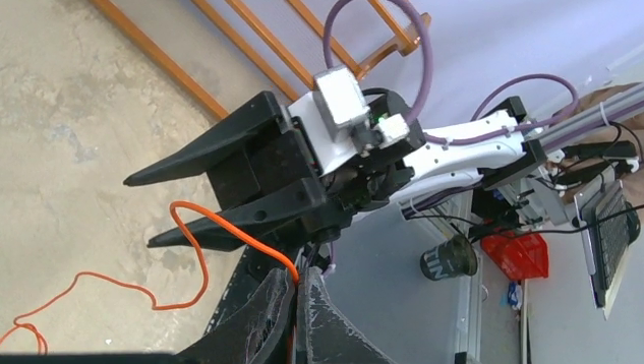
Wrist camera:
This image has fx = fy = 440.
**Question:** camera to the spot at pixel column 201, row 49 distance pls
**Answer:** About 747 mm

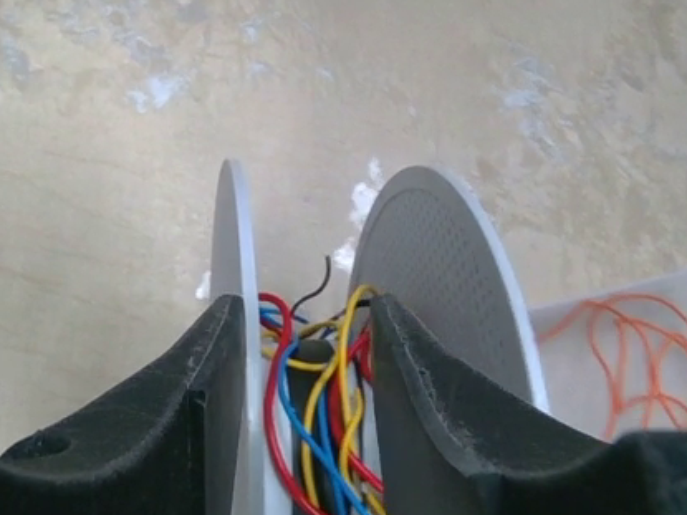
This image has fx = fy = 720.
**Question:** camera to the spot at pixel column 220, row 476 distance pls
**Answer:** About 105 mm

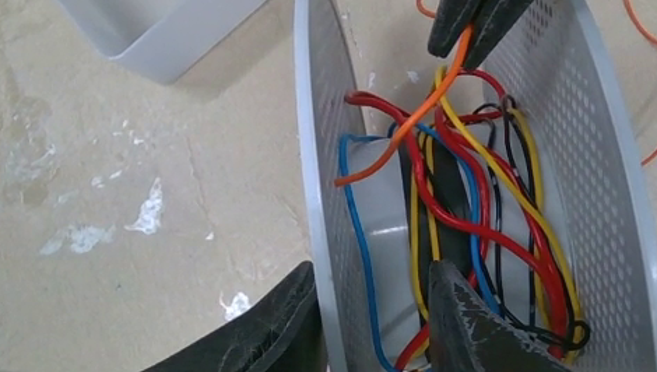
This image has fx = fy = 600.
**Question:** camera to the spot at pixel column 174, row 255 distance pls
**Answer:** About 328 mm

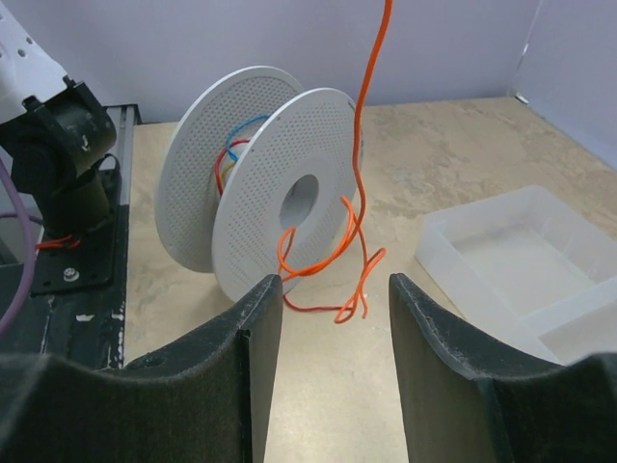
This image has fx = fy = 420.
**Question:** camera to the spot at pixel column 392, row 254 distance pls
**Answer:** About 467 mm

